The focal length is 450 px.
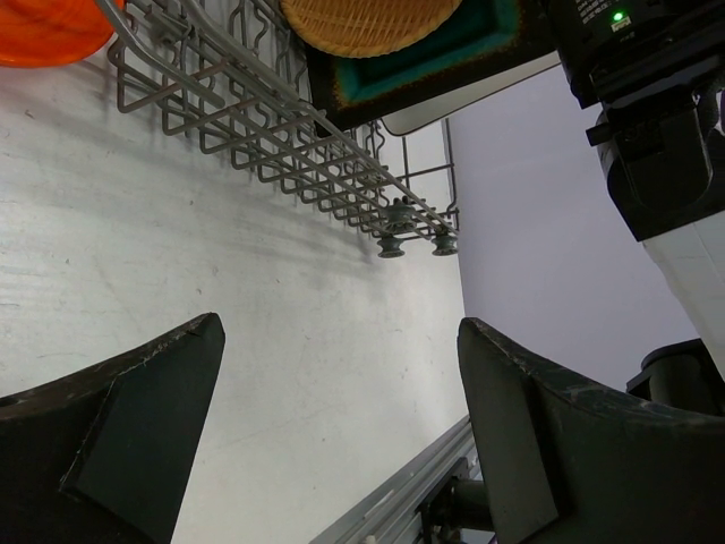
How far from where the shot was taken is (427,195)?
74.4 centimetres

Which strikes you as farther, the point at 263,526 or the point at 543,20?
the point at 543,20

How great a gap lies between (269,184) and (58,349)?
0.20m

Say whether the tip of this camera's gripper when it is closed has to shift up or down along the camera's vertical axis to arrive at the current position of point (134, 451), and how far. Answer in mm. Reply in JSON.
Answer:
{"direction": "down", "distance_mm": 20}

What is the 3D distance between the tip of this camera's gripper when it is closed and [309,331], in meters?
0.23

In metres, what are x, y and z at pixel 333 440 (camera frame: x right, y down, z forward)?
(-0.018, 0.143, 0.386)

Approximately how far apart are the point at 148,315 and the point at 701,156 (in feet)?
0.97

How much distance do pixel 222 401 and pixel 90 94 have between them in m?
0.19

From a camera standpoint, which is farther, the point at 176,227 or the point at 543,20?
the point at 543,20

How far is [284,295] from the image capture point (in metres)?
0.35

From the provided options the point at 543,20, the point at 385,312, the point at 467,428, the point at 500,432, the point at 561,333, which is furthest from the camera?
the point at 561,333

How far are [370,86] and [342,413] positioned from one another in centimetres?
29.1

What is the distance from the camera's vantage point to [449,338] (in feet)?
2.44

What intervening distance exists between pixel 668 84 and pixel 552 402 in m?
0.22

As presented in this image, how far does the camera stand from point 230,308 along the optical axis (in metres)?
0.30

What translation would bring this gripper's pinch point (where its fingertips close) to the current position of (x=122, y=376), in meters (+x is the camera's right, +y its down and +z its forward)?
(-0.042, 0.004, -0.059)

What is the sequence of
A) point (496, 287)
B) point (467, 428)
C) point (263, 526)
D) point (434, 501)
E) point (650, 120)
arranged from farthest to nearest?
point (496, 287) > point (467, 428) > point (434, 501) > point (263, 526) > point (650, 120)

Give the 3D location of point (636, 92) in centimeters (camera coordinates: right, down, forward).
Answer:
(14.3, -9.3, 22.3)

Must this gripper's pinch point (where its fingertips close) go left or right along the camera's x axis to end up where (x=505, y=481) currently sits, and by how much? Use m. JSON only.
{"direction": "right", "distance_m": 0.040}

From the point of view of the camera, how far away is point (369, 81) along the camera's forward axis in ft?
1.26

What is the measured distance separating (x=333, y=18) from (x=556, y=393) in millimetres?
393

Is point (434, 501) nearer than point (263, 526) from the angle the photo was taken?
No

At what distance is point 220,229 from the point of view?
29.7 cm

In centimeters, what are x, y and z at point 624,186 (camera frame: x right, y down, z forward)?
(15.1, -5.0, 24.5)

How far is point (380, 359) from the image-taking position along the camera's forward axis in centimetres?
49.2

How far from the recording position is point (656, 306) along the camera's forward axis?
757 millimetres

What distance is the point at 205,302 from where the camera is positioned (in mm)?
277
